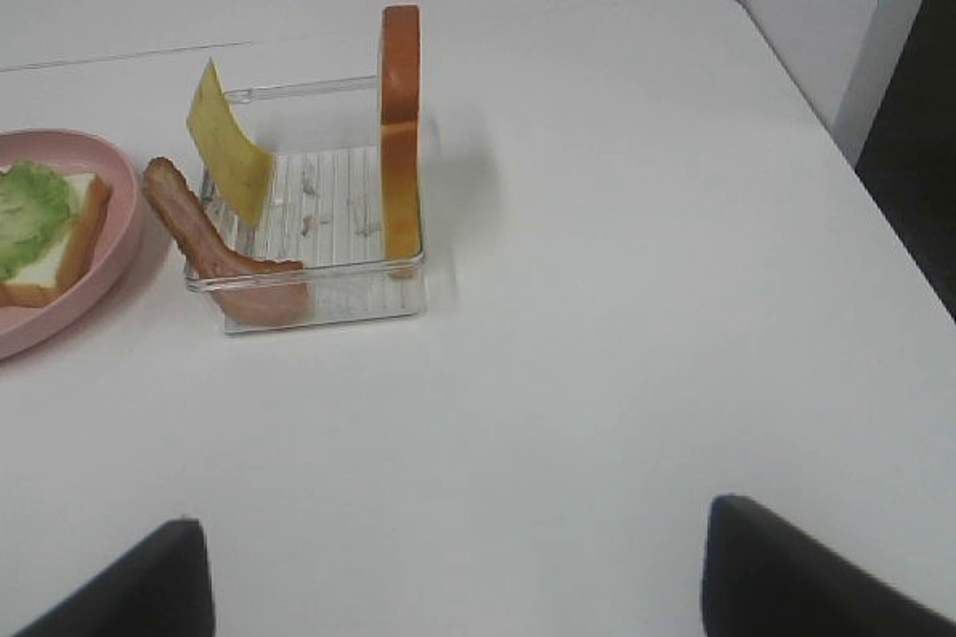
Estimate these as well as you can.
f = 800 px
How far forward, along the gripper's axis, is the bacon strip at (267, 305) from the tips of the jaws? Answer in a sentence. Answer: Looking down the gripper's axis, the fingertips are behind the bacon strip at (267, 305) by 341 millimetres.
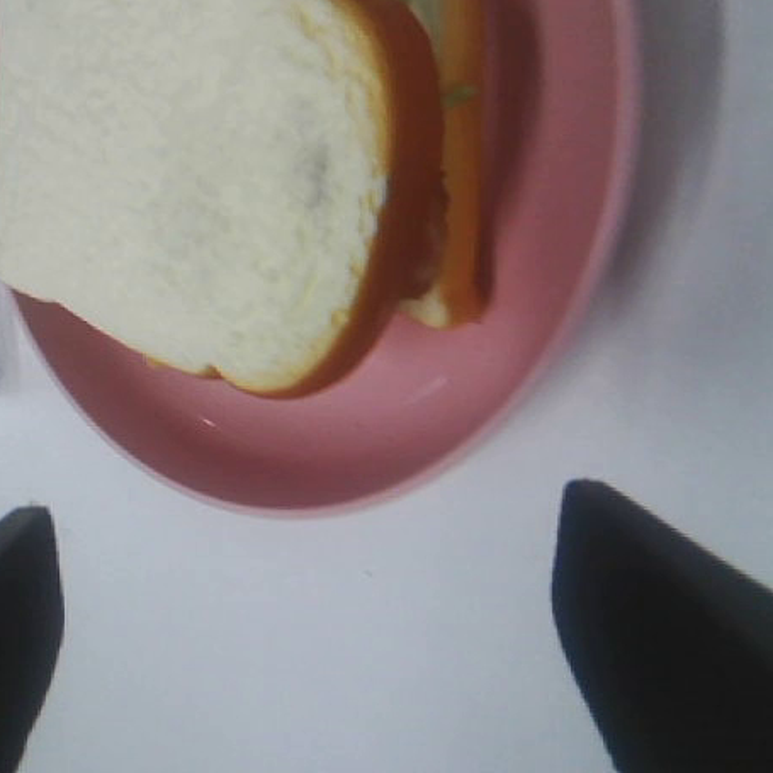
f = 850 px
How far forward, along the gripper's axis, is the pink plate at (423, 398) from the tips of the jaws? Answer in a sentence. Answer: Looking down the gripper's axis, the fingertips are behind the pink plate at (423, 398) by 111 millimetres.
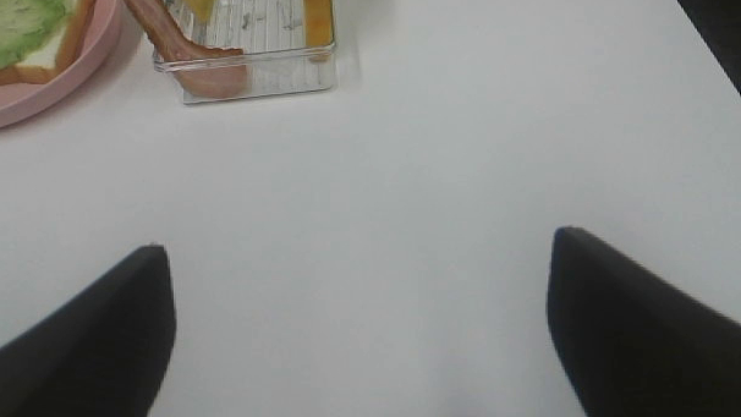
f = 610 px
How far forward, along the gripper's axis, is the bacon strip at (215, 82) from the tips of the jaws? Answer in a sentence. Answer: Looking down the gripper's axis, the fingertips are behind the bacon strip at (215, 82) by 341 millimetres.
